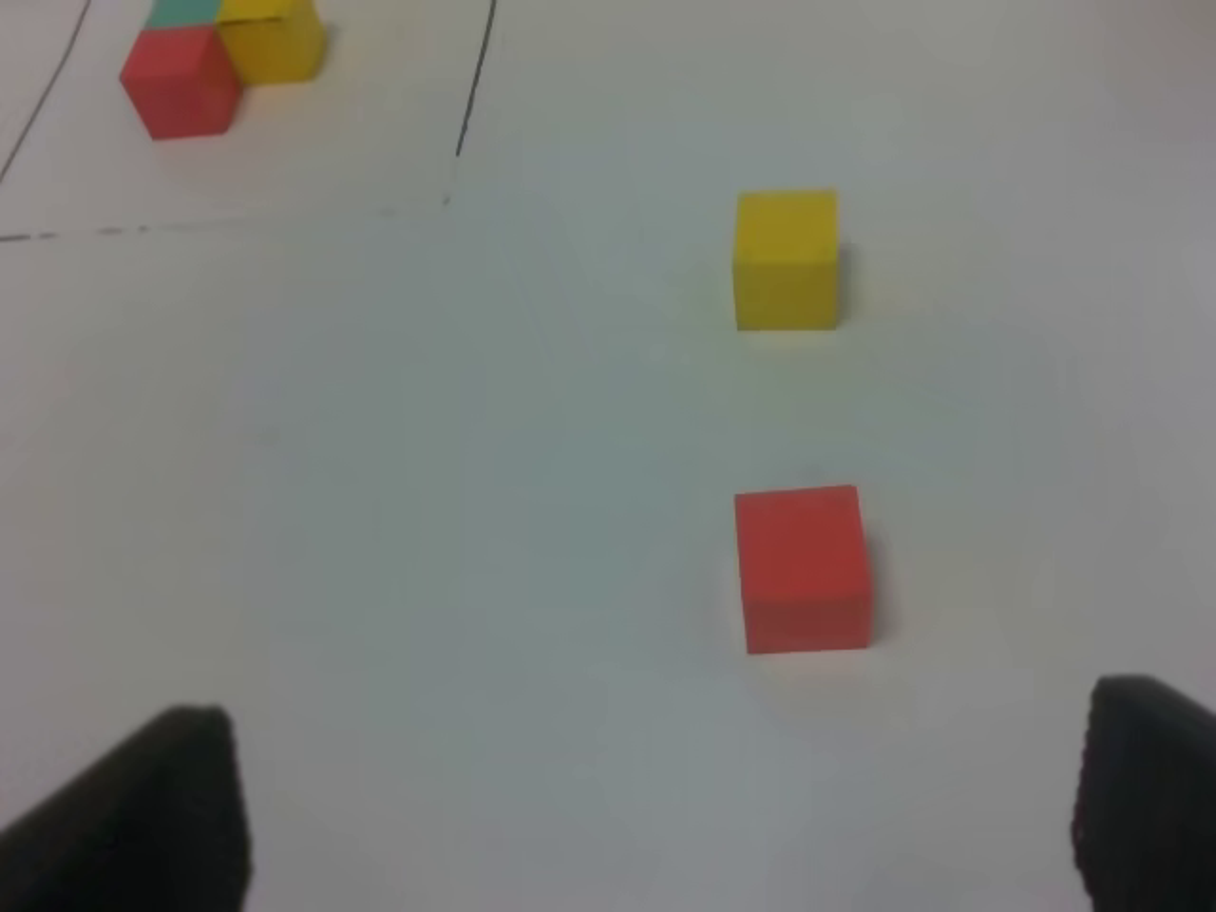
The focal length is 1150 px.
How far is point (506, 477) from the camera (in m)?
0.451
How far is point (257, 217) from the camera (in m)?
0.565
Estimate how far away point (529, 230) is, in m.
0.539
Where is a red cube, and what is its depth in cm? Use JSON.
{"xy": [802, 567], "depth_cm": 36.6}
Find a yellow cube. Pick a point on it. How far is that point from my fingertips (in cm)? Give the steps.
Where the fingertips would meet: at (636, 745), depth ~ 12.0 cm
Yellow cube: at (789, 257), depth ~ 44.6 cm
Forward = object depth - fingertip depth = 44.6 - 12.0 = 32.6 cm
Right of the fingertips ~ 6.6 cm
Down from the fingertips ~ -10.7 cm
Straight-line distance = sqrt(forward**2 + right**2 + down**2) = sqrt(32.6**2 + 6.6**2 + (-10.7)**2) = 34.9 cm
